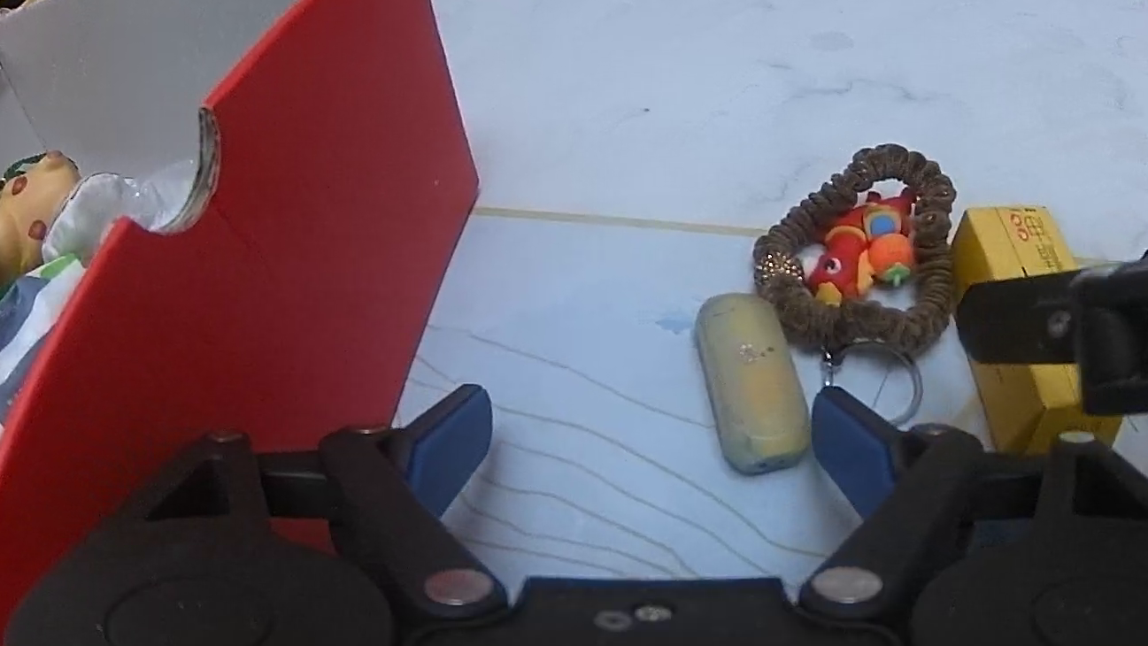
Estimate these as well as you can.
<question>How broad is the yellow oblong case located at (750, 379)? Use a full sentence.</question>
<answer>The true width of the yellow oblong case located at (750, 379) is 0.9 inches.</answer>
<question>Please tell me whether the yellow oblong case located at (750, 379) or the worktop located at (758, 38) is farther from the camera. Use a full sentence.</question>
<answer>Out of the yellow oblong case located at (750, 379) and the worktop located at (758, 38), the one further from the camera is the worktop.</answer>
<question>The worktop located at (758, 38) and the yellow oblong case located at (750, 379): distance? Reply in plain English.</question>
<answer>Straight-line distance, the worktop located at (758, 38) to the yellow oblong case located at (750, 379): 7.3 inches.</answer>
